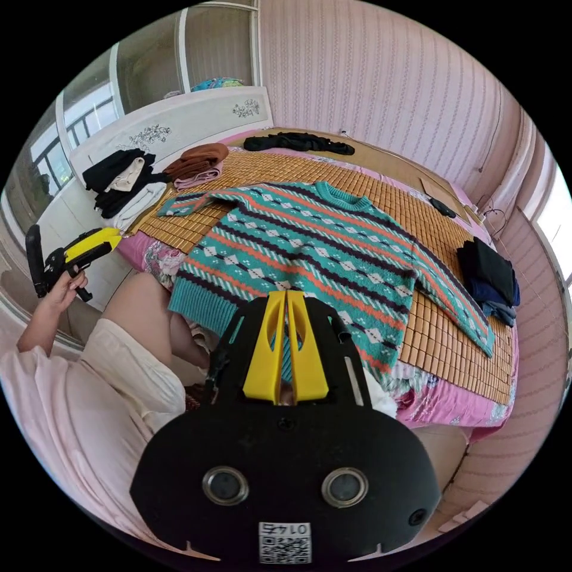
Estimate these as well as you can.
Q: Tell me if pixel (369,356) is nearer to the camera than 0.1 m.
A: no
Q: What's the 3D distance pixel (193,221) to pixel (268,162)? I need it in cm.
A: My estimate is 53.9 cm.
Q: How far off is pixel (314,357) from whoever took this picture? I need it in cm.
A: About 7.1 cm from the camera.
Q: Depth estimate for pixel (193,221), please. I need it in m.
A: Depth: 0.483 m.
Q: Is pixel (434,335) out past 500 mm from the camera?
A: no
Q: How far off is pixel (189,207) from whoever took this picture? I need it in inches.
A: 19.9 in or so.
